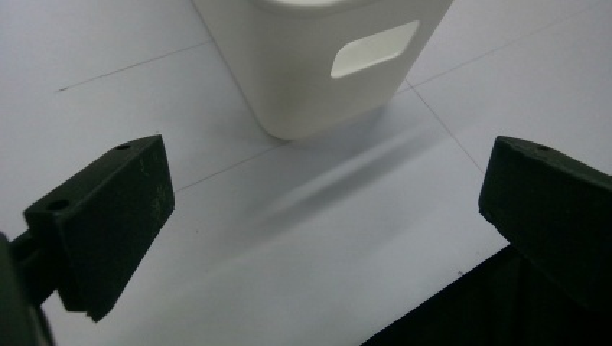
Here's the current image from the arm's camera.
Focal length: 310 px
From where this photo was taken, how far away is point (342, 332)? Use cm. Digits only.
13.9

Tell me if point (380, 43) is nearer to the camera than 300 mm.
yes

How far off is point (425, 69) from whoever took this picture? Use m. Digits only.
0.213

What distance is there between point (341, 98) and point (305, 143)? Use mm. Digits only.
38

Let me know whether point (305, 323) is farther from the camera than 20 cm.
no

